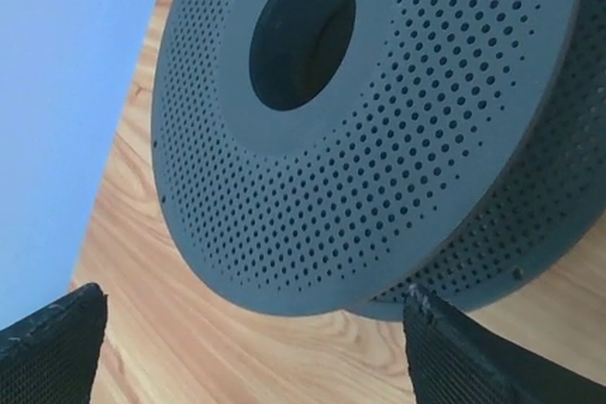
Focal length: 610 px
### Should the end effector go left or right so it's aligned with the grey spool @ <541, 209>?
Looks like right.

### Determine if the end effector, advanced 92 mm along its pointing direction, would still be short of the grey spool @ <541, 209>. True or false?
false

